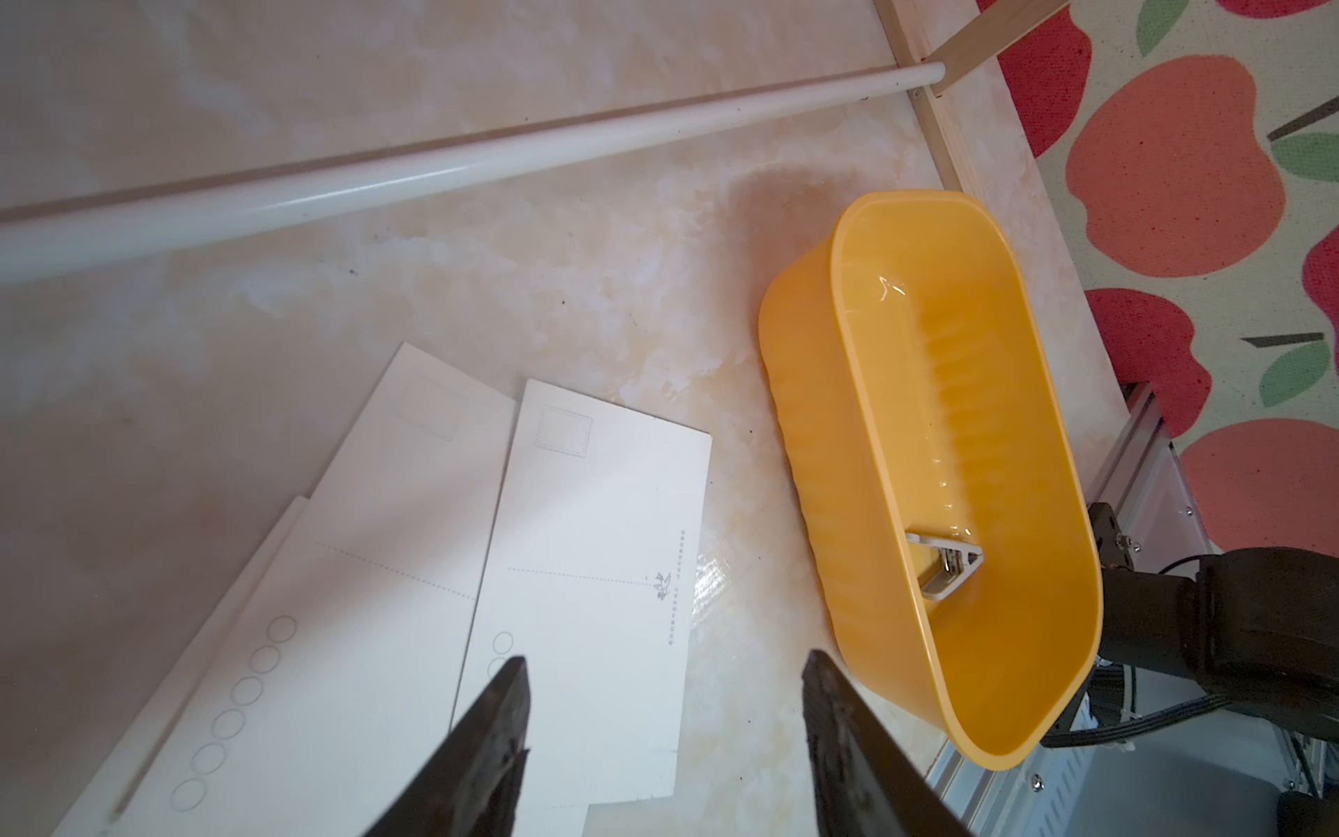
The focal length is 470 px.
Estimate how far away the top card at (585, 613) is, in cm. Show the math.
True size ≈ 9.2 cm
Opposite edges: (476, 602), (689, 625)
Size in pixels = √((689 − 476)² + (625 − 602)²) = 214 px
Distance from the camera = focal length × true size / size in pixels = 470 × 9.2 / 214 = 20.2 cm
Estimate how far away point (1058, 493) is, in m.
0.266
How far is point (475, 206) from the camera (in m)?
0.191
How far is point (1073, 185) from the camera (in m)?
0.505
